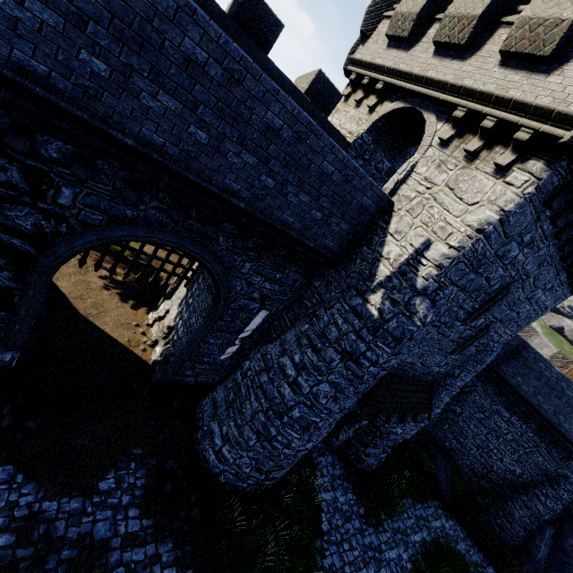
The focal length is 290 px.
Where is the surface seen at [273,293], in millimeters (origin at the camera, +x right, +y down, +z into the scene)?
(-485, 251, 10695)

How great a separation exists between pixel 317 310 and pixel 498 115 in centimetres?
731

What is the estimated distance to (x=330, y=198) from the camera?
8141 mm

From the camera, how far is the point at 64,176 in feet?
19.8

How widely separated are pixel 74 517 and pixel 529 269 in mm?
15106

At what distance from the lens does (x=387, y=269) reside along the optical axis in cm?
869

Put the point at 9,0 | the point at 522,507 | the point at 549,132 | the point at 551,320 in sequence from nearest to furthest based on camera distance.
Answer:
the point at 9,0 → the point at 549,132 → the point at 522,507 → the point at 551,320

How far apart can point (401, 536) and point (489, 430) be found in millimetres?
10245

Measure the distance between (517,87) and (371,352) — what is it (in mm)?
7627

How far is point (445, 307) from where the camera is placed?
8773 millimetres

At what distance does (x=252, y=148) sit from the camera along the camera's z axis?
6.48 meters

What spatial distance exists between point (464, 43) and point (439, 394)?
1393 cm

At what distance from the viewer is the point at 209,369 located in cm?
1256

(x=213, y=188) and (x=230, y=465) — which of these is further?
(x=230, y=465)

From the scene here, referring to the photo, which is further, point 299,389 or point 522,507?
point 522,507

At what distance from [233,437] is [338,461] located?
7.65m

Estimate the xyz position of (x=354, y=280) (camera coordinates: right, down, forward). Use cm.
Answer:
(223, -19, 946)

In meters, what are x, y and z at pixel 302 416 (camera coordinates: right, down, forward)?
(0.50, 4.15, 9.13)

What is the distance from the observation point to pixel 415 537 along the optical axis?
48.3 feet

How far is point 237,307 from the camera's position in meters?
10.5

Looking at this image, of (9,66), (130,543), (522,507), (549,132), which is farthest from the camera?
(522,507)

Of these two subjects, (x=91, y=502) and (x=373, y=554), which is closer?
(x=91, y=502)

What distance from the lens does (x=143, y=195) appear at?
6.82m
